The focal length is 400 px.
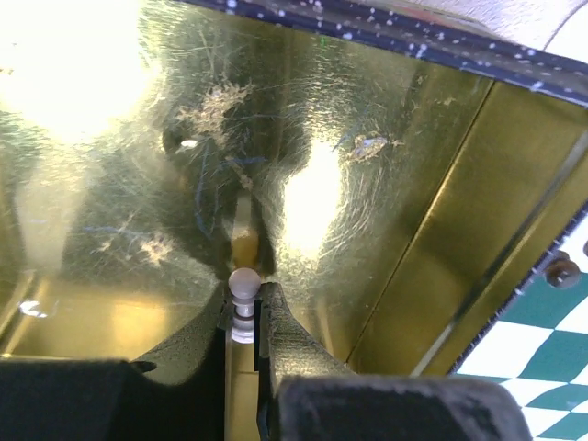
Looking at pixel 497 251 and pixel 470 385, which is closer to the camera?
pixel 470 385

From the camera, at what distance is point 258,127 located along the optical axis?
4.67 inches

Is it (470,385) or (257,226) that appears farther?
(257,226)

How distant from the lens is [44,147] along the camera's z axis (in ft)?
0.378

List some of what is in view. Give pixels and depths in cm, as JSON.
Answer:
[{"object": "single light pawn", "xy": [244, 286], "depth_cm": 12.9}, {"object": "gold tin", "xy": [449, 138], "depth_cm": 12.7}]

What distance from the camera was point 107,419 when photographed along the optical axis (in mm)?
30

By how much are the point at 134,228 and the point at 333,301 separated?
8.7cm

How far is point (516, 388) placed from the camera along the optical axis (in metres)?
0.233

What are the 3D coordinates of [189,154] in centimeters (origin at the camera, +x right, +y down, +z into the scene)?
(-3.3, -2.0, 12.2)

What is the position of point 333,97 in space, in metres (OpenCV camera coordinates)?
(0.011, -0.036, 0.116)

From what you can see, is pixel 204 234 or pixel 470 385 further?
pixel 204 234

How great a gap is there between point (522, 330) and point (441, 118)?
134 mm

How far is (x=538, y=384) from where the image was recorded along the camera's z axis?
9.09 inches

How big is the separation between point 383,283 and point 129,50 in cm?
12.5

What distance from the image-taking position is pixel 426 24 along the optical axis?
0.226 feet

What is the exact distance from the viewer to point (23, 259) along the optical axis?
140 mm

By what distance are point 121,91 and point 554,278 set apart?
0.505ft

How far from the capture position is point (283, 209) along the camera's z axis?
138mm
